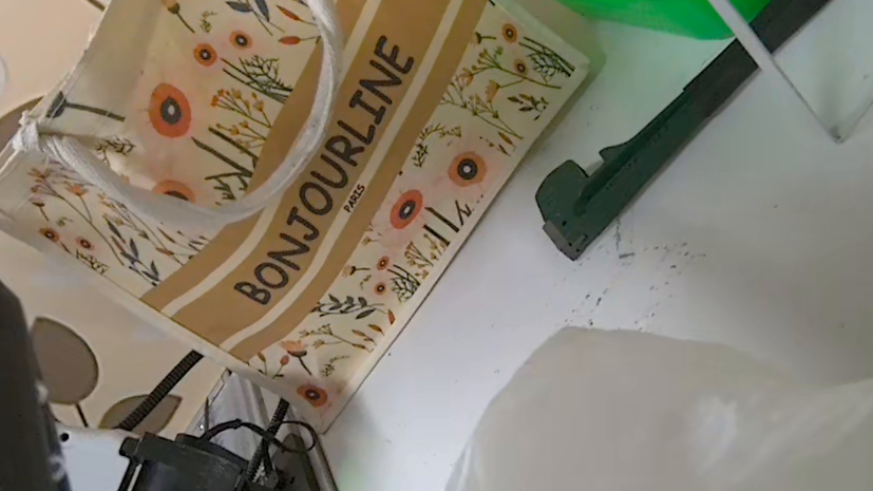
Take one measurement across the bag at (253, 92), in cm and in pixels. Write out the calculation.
Physical size ≈ 28.9 cm
Edge pixels: (109, 3), (471, 226)
Size in pixels = √((471 − 109)² + (226 − 3)²) = 425 px
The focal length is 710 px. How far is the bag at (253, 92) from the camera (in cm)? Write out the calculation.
Distance = focal length × physical size / size in pixels = 710 × 28.9 / 425 = 48.3 cm
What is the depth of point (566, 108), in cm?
55.0
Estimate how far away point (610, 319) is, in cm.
41.9
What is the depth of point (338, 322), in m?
0.559
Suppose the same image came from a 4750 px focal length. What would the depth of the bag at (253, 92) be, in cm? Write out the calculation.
Distance = focal length × physical size / size in pixels = 4750 × 28.9 / 425 = 323.0 cm
